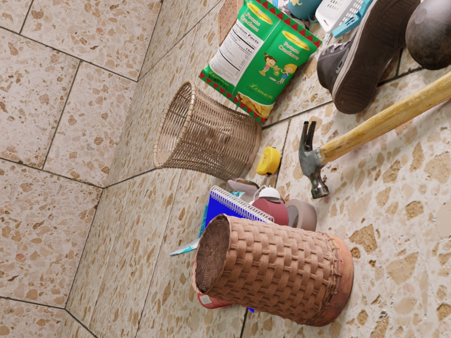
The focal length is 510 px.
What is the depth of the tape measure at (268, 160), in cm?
110.2
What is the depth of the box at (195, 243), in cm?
118.8
